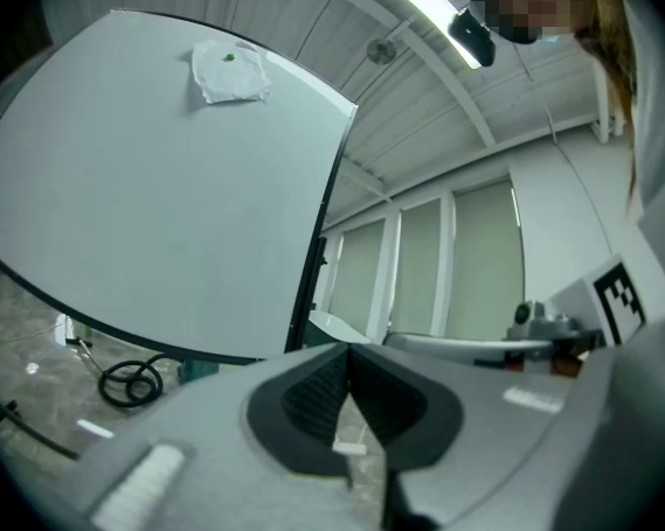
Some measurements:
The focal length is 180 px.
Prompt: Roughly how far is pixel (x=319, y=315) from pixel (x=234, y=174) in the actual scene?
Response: The estimated distance from pixel (x=234, y=174) to pixel (x=319, y=315) is 2.21 m.

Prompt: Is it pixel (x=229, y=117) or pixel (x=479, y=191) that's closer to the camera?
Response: Looking at pixel (x=229, y=117) and pixel (x=479, y=191), the camera sits closer to pixel (x=229, y=117).

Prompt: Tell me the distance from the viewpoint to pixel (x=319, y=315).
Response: The depth of pixel (x=319, y=315) is 2.33 m.

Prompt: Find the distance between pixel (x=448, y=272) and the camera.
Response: Relative to the camera, pixel (x=448, y=272) sits at a depth of 1.57 m.

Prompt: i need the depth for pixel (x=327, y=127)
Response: From the lens, pixel (x=327, y=127) is about 0.42 m away.

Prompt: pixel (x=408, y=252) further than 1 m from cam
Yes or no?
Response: Yes

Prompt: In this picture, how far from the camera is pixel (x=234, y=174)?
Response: Along the camera's viewing axis, pixel (x=234, y=174) is 0.30 m out.

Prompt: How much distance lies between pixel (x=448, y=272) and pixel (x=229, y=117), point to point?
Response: The vector from pixel (x=448, y=272) to pixel (x=229, y=117) has a length of 1.94 m.

